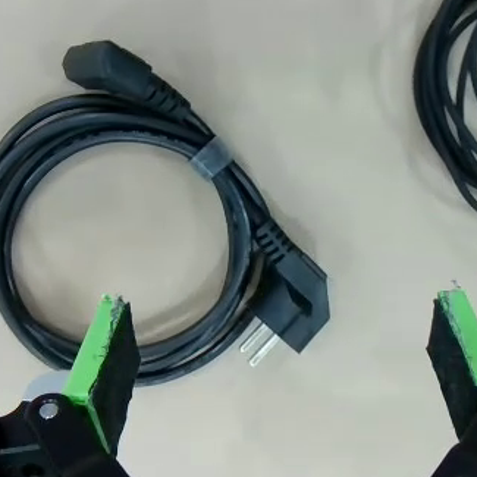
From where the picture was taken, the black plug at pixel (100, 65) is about 7.9 inches away.
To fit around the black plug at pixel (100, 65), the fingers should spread 0.7 inches.
